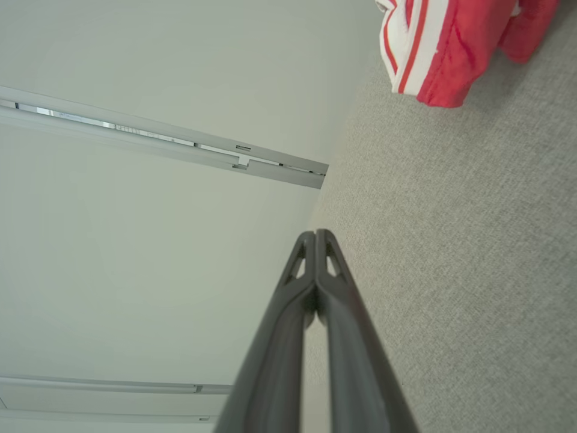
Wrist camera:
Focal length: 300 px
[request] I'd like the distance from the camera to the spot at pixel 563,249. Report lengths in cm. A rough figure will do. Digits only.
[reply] 12
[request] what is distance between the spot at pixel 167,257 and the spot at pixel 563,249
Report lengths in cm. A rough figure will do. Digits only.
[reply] 90
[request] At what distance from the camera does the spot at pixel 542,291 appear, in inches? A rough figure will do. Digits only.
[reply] 5
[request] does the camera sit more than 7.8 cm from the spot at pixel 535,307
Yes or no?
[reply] Yes.
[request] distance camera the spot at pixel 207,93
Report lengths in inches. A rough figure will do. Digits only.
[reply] 26
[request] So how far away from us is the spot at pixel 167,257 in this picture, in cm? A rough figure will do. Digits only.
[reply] 88
